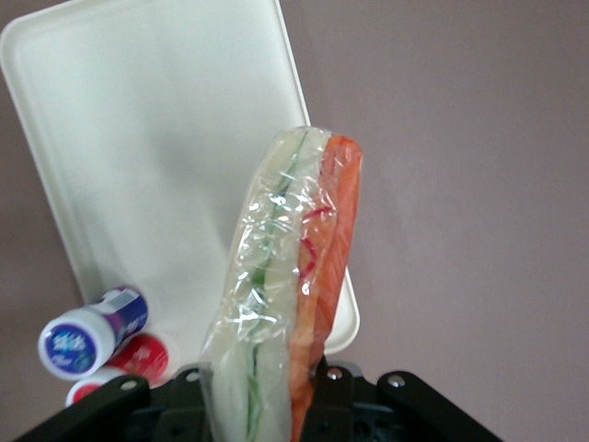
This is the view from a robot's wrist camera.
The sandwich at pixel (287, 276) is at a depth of 12 centimeters.
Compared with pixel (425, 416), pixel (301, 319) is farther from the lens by 3 centimeters.
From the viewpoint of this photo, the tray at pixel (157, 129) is 34 centimeters away.
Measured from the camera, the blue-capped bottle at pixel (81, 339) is 28 centimeters away.
